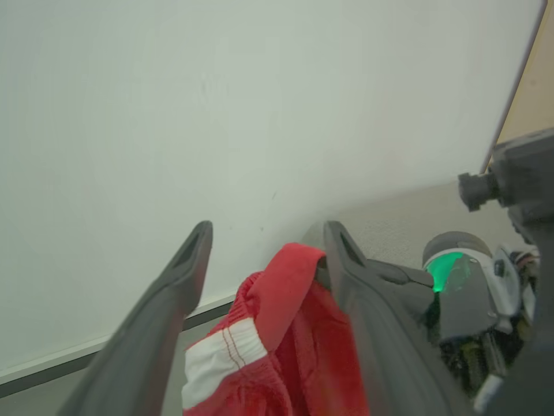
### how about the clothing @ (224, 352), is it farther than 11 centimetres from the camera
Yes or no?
yes

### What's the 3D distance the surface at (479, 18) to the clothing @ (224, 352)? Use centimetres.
roughly 120.0 centimetres

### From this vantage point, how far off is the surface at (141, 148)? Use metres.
roughly 0.499 metres

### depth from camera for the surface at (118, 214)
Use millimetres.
roughly 517 millimetres

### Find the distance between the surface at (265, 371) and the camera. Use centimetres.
roughly 14.6 centimetres

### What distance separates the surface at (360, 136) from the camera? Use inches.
roughly 32.0 inches

